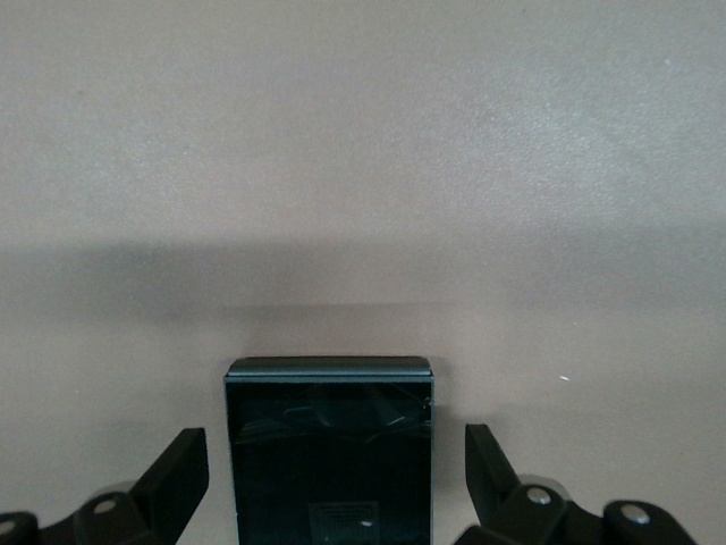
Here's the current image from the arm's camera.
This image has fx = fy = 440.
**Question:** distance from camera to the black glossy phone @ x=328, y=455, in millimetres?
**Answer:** 147 millimetres

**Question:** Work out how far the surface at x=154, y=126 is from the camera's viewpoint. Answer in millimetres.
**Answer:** 152 millimetres

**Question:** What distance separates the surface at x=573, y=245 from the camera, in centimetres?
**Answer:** 15.2 centimetres

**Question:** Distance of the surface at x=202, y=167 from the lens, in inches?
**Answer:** 6.0 inches

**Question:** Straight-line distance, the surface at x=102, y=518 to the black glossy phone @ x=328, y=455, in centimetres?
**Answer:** 6.8 centimetres

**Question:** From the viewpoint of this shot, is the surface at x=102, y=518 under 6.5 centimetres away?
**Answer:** no

